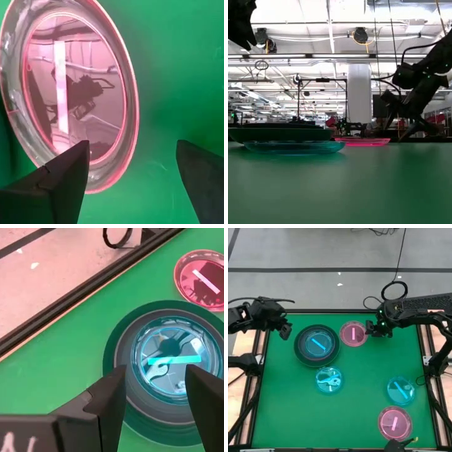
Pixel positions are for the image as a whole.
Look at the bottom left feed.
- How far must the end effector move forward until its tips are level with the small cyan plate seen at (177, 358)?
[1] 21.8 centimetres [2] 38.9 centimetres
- 1
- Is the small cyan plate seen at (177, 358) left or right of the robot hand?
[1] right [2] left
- 1
